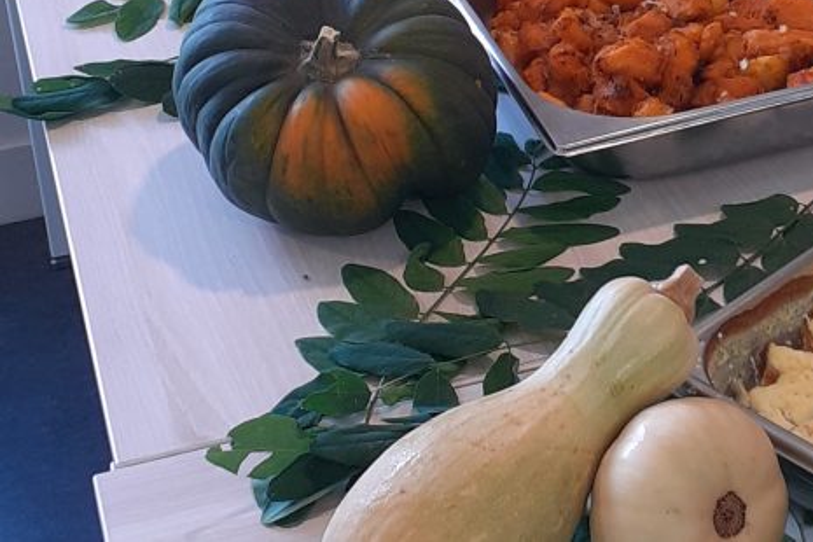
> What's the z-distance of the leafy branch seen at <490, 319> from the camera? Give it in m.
1.59 m or so.
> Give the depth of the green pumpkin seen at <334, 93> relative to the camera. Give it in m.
Roughly 1.62 m.
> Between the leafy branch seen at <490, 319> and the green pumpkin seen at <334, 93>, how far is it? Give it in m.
Around 0.18 m.
